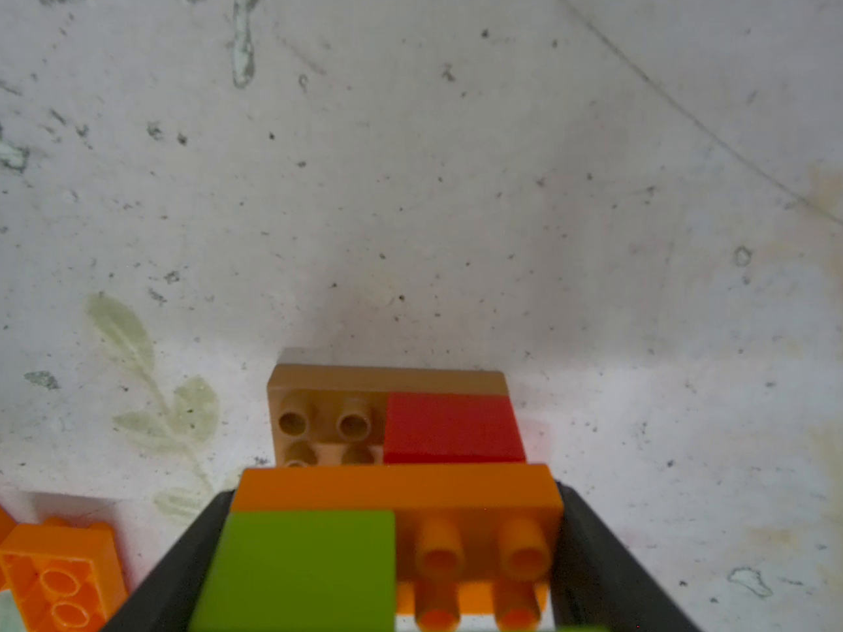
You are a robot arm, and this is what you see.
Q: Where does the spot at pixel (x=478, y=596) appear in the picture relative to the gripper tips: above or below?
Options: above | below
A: below
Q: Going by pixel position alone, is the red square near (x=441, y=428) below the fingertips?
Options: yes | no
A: no
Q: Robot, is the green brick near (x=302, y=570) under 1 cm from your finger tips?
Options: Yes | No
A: No
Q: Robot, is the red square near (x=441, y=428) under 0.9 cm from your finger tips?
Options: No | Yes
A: No
